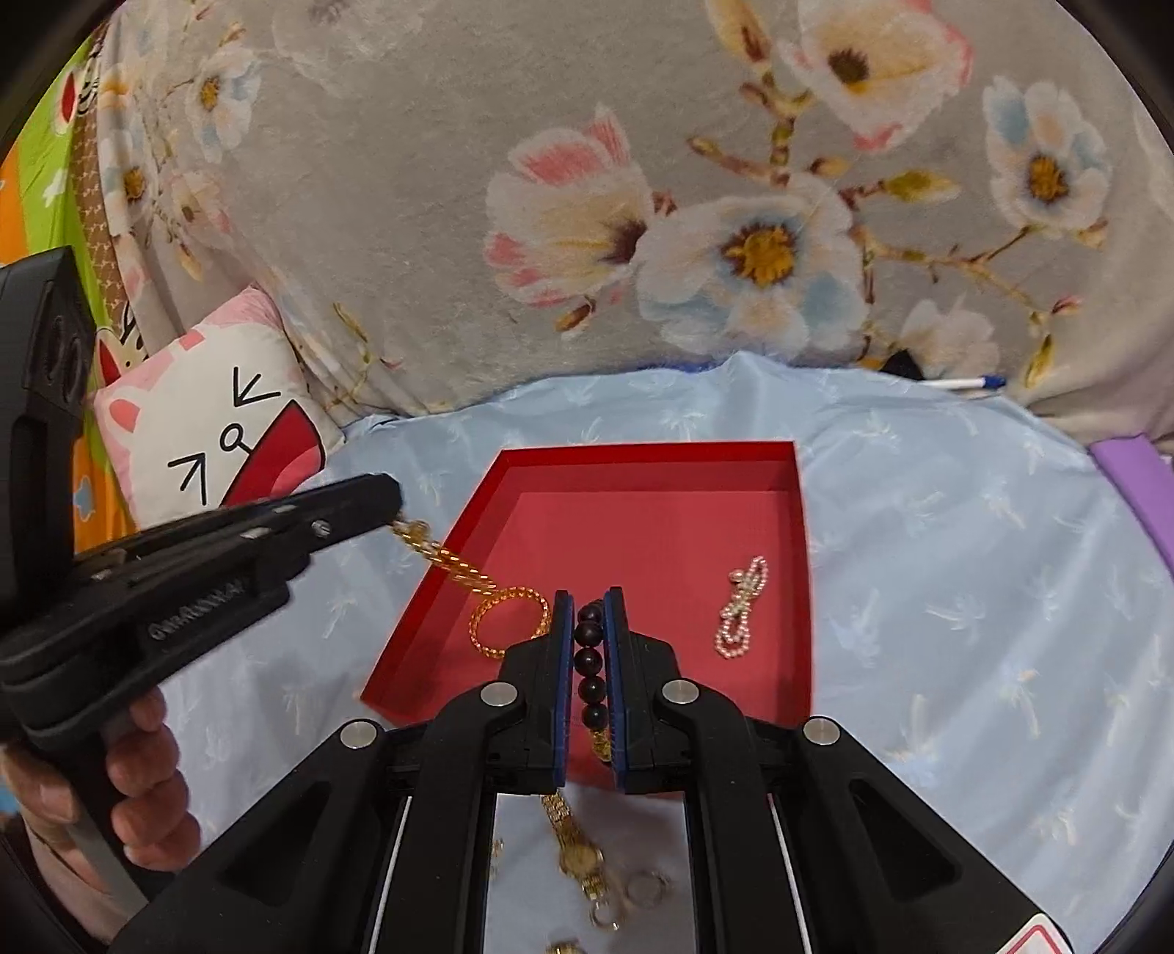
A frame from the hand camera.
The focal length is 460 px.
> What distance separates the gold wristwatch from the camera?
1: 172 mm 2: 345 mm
1: 172 mm
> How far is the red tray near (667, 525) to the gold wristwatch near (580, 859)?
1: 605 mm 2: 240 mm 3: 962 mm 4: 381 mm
2: 240 mm
